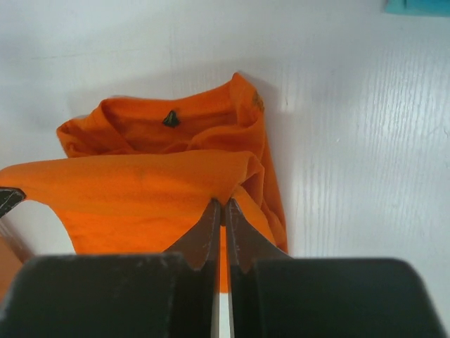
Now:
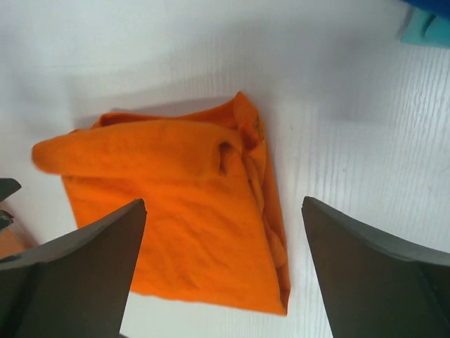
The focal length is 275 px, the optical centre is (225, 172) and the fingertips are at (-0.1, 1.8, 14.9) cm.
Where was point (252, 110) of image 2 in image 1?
[250, 87]
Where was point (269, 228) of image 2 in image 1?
[269, 210]
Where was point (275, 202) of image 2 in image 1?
[273, 180]
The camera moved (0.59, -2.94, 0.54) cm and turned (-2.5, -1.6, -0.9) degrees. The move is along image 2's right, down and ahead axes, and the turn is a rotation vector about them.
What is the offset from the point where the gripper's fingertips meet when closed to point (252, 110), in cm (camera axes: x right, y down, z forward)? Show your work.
Match in image 1: (250, 87)
Lens distortion: small
Without the rotation = (250, 87) rotated by (2.5, 1.6, 0.9) degrees = (260, 74)
Disparity in y = 74 - 110 = -36 px
Pixels from centre = 74 - 172 = -98 px
Depth = (focal length * move down - pixels from centre * move ahead) / disparity = (275 * (-2.94) - (-98) * 0.54) / (-36) = (-808.5 - (-52.92)) / (-36) = -755.58 / (-36) = 21.0 cm
Right of the camera = (x - centre x) * depth / focal length = (252 - 225) * 21.0 / 275 = 2.1 cm
Down from the camera = (y - centre y) * depth / focal length = (110 - 172) * 21.0 / 275 = -4.7 cm
Offset = (right, down, depth) - fingertips = (2.1, -4.7, 21.0) - (-0.1, 1.8, 14.9) = (2.2, -6.5, 6.1) cm
Between the fingers? no
